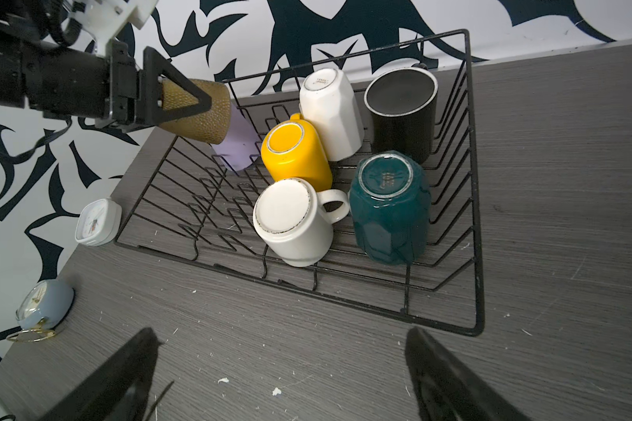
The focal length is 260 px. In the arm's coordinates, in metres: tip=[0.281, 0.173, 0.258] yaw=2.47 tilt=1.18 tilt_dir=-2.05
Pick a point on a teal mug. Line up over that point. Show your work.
Teal mug: pixel (388, 195)
Going straight down, the gripper lands at: (379, 387)
Error right in the image: about 0.056 m
Error up in the image: about 0.120 m
Image right, in the arm's axes = (cos(yaw), sin(yaw)) = (cos(2.47), sin(2.47)) = (-0.783, 0.622)
Image up, in the arm's axes = (-sin(yaw), cos(yaw)) = (-0.622, -0.783)
Move = error right * image right + error up * image up = 0.056 * (-0.783, 0.622) + 0.120 * (-0.622, -0.783) = (-0.118, -0.059) m
Target = tip + move = (0.281, 0.173) + (-0.118, -0.059) = (0.163, 0.114) m
Distance to move = sqrt((-0.118)^2 + (-0.059)^2) = 0.132 m
Lined up before the move (within 0.02 m)? 0.132 >= 0.02, so no
